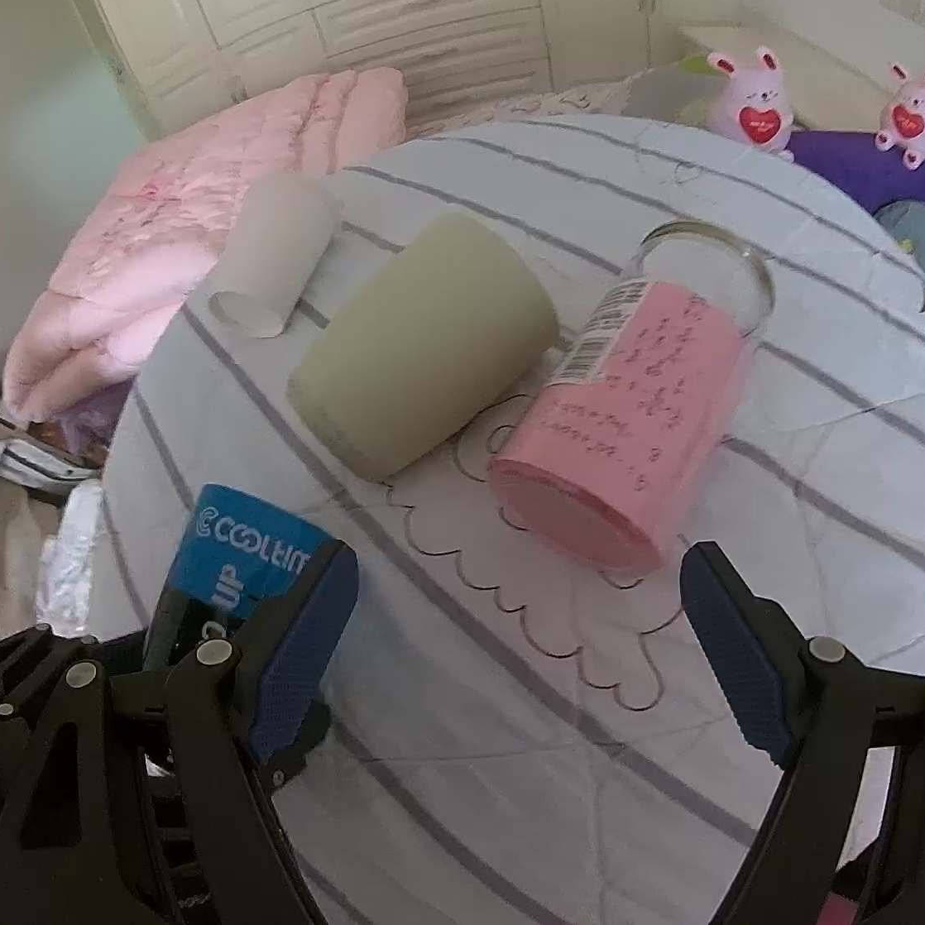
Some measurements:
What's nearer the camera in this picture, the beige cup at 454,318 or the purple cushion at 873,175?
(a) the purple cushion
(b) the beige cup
b
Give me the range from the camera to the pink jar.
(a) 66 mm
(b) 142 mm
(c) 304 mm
b
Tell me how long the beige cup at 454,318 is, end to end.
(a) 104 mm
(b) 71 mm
a
